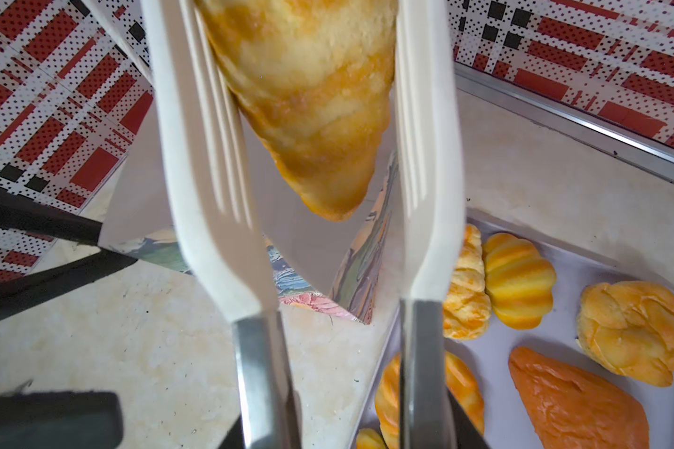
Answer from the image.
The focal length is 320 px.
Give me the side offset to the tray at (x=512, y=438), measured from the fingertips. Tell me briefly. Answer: 16.1 centimeters right to line up with the tray.
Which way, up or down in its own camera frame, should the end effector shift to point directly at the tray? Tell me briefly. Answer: Down, in the camera frame.
